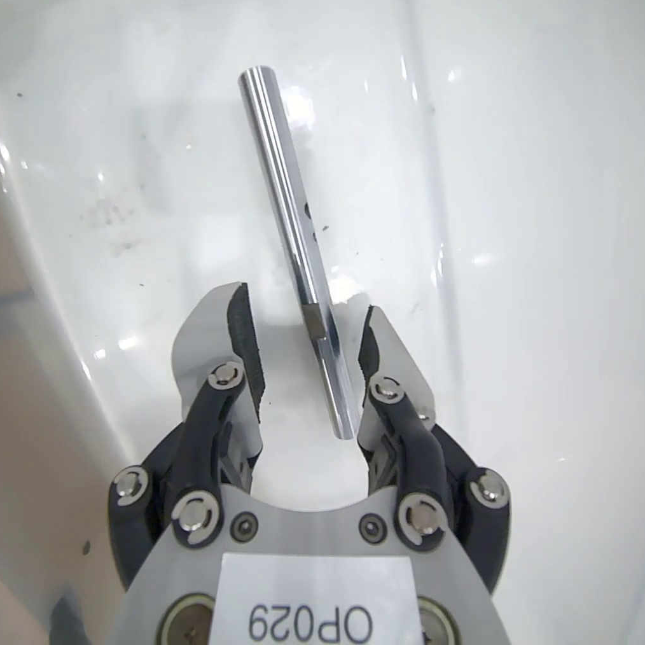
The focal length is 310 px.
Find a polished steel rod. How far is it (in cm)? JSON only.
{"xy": [283, 183], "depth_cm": 10.8}
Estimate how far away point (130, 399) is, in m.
0.143
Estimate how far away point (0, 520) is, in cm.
9.1
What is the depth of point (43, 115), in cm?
11.3
